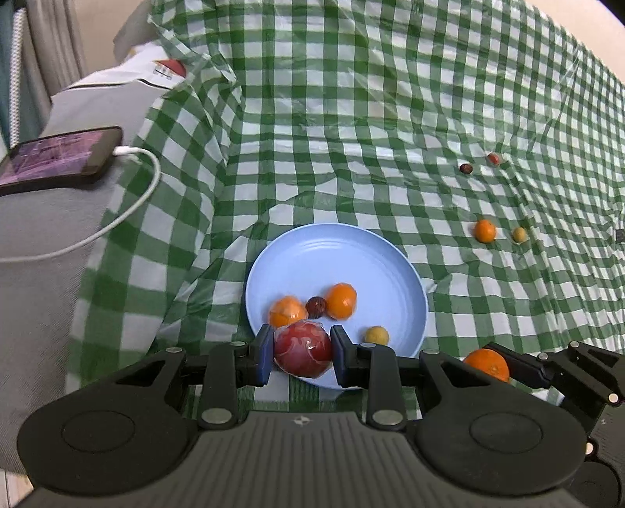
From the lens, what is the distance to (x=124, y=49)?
0.424 metres

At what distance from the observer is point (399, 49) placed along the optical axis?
1.498 feet

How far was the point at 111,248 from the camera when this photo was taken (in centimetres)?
20.4

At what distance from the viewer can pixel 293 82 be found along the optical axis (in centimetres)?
48.4

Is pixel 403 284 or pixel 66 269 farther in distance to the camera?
pixel 403 284

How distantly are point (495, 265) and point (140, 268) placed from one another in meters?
0.466

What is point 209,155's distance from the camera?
380mm

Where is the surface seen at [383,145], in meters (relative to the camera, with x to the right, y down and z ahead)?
(0.152, -0.218, 0.509)

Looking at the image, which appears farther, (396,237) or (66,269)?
(396,237)

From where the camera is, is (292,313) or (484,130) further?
(484,130)

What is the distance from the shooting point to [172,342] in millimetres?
276

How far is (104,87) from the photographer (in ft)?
0.882

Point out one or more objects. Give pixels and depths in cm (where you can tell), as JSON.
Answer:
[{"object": "light blue plate", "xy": [344, 258], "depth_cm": 35.4}, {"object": "grey cushion", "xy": [35, 281]}, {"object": "white cable", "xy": [135, 206]}, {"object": "phone", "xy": [59, 158]}]

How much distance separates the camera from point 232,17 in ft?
1.270

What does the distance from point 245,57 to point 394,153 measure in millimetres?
340

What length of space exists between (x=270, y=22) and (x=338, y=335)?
22.00 inches

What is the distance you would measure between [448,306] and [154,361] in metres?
0.344

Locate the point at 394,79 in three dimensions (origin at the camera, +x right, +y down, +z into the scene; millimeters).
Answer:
(183, -361, 478)
